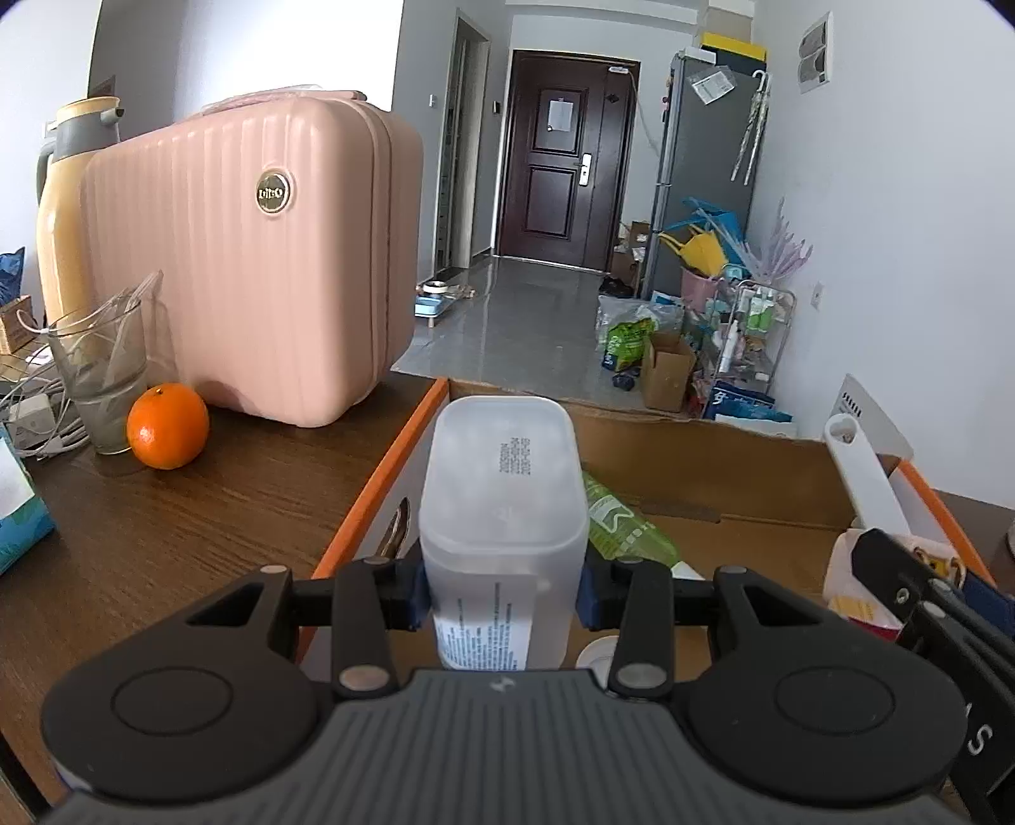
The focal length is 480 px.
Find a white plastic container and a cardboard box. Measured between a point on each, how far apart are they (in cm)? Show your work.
White plastic container: pixel (502, 508), depth ≈ 11.0 cm
Cardboard box: pixel (667, 362), depth ≈ 195.8 cm
Gap in the image plane ≈ 75.7 cm
Depth gap = 195.8 - 11.0 = 184.8 cm
Straight-line distance = sqrt(gap in the image plane^2 + depth gap^2) = sqrt(75.7^2 + 184.8^2) = 199.7 cm
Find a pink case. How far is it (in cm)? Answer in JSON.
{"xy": [283, 316], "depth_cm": 27.7}
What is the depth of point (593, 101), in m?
3.578
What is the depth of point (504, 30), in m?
3.196
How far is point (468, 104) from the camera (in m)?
3.170
